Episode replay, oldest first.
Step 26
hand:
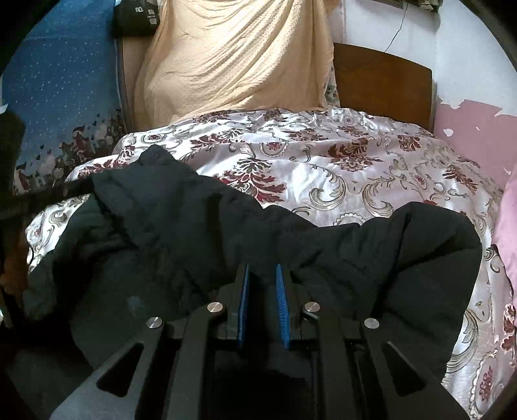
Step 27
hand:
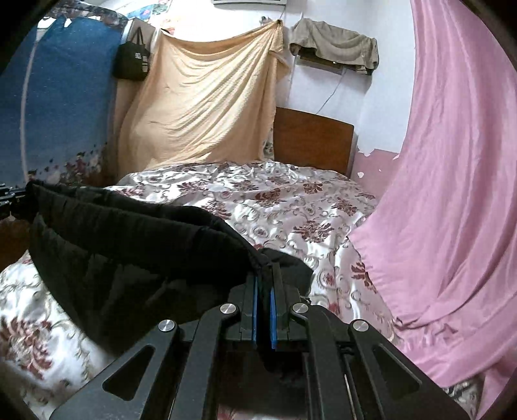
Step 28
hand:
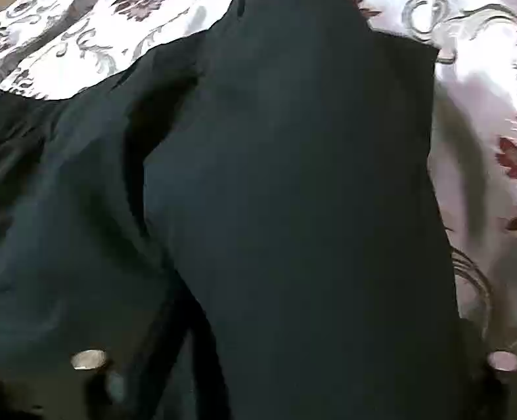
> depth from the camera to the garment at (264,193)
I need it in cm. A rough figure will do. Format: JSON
{"result_cm": 11}
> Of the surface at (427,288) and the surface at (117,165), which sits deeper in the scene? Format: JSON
{"result": "surface at (117,165)"}
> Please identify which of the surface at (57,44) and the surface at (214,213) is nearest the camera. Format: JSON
{"result": "surface at (214,213)"}
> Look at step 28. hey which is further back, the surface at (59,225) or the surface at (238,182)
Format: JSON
{"result": "surface at (59,225)"}
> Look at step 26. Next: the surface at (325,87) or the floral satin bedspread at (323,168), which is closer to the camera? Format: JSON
{"result": "floral satin bedspread at (323,168)"}
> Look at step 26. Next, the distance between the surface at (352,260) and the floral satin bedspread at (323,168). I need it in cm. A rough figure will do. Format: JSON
{"result_cm": 31}
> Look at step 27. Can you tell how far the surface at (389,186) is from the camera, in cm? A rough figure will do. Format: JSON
{"result_cm": 70}
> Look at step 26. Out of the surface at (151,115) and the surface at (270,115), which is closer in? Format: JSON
{"result": "surface at (270,115)"}
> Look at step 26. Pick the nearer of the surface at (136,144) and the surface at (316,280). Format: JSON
{"result": "surface at (316,280)"}
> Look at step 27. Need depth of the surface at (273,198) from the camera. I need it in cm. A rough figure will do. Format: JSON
{"result_cm": 95}
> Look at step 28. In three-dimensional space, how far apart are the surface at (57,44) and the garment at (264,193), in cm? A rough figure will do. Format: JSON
{"result_cm": 55}
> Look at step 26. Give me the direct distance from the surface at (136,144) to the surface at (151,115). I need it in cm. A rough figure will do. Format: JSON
{"result_cm": 71}
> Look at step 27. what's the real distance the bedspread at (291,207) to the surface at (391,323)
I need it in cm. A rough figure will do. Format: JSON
{"result_cm": 65}
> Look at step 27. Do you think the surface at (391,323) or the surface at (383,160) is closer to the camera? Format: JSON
{"result": "surface at (391,323)"}
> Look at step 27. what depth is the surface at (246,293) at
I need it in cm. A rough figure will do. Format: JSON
{"result_cm": 9}
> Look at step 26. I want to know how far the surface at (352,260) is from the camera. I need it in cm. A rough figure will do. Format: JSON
{"result_cm": 12}
